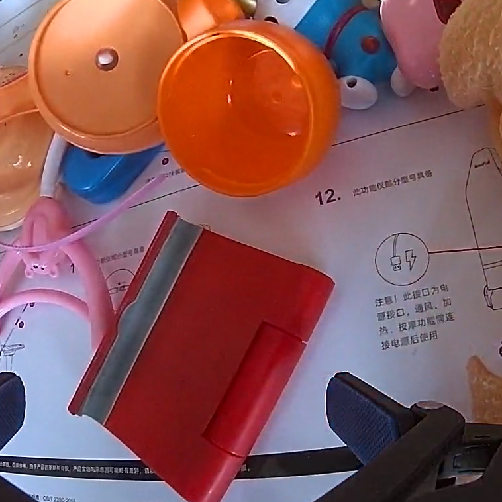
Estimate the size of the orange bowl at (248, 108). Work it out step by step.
True span: about 6.4 cm
Edges: (210, 30), (288, 186)
Span in pixels = sqrt((288 - 210)^2 + (186 - 30)^2) = 174 px
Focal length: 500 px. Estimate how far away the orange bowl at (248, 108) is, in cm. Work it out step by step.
Distance from the camera = focal length * true span / span in pixels = 500 * 6.4 / 174 = 18.4 cm
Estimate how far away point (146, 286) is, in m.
0.215
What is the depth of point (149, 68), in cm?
21.1
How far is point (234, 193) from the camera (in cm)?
19.5
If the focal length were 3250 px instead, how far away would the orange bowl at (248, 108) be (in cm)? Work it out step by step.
Distance from the camera = focal length * true span / span in pixels = 3250 * 6.4 / 174 = 119.5 cm
